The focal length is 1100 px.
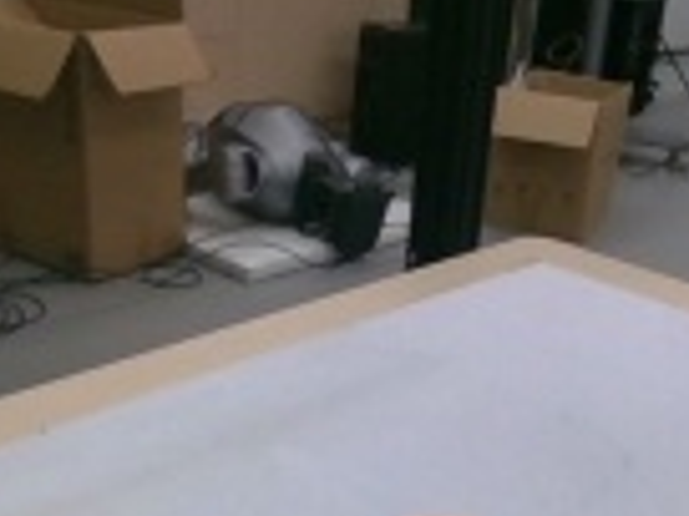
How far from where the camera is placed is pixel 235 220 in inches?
106.04

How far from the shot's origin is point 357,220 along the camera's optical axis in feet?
8.340

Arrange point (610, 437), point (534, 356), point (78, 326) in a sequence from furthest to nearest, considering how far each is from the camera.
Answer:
point (78, 326)
point (534, 356)
point (610, 437)

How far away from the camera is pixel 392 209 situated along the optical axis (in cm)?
277.5

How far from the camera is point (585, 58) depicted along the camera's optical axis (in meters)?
3.751

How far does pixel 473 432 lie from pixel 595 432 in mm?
64

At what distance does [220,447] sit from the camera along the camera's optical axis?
50.7 cm

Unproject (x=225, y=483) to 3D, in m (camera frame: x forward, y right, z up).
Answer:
(0.477, -0.052, -0.099)

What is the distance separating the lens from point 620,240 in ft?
10.049

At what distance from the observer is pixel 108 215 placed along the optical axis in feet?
7.540

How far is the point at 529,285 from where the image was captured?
0.756 m

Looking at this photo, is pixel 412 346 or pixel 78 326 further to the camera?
pixel 78 326

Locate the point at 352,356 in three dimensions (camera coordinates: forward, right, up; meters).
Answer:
(0.615, 0.005, -0.056)

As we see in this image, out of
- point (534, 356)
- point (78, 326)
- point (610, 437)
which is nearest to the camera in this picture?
point (610, 437)

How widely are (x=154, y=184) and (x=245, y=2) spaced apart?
1.038m

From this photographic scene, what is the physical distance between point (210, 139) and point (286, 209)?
262 mm

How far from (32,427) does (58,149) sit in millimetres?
1822

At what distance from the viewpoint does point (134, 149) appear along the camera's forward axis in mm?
2312

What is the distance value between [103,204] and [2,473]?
6.080 feet

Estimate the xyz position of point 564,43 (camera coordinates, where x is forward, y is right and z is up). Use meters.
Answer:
(3.892, 0.769, 0.738)

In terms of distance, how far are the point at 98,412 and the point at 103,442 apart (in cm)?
3.2
